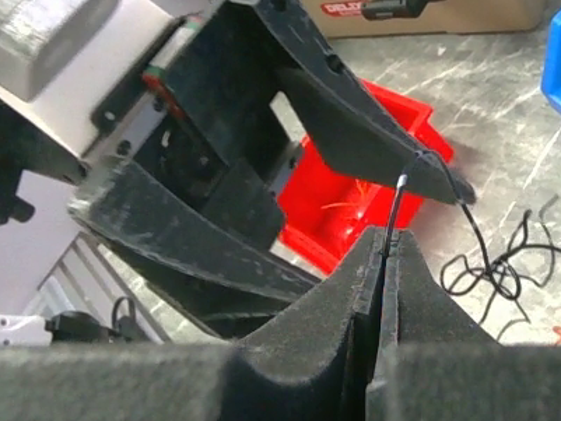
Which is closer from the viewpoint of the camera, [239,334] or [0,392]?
[0,392]

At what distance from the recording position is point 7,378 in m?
0.037

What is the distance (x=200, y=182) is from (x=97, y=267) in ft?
2.224

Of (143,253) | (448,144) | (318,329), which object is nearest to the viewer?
(318,329)

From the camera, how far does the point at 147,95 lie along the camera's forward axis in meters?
0.215

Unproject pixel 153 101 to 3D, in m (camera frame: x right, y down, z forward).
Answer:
(-0.041, -0.037, 0.215)

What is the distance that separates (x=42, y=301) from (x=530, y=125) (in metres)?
0.700

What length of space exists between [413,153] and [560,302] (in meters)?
0.298

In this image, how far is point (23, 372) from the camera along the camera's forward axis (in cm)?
3.7

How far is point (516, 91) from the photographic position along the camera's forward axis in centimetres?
56.2

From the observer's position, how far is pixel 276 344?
0.266 ft

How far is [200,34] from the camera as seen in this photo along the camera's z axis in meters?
0.216

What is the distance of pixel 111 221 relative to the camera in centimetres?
19.0

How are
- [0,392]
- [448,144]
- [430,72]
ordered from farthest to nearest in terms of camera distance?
[430,72], [448,144], [0,392]

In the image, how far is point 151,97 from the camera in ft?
0.705

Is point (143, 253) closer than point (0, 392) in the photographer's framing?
No

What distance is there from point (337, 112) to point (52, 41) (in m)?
0.107

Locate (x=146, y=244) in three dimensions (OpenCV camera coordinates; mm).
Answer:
(-39, 10, 197)

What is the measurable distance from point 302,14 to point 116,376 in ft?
0.695

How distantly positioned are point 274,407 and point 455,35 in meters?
0.662

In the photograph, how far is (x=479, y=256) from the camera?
0.522 meters

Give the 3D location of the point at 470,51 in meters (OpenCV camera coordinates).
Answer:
(0.203, -0.171, 0.618)

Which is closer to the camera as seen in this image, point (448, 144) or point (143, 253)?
point (143, 253)
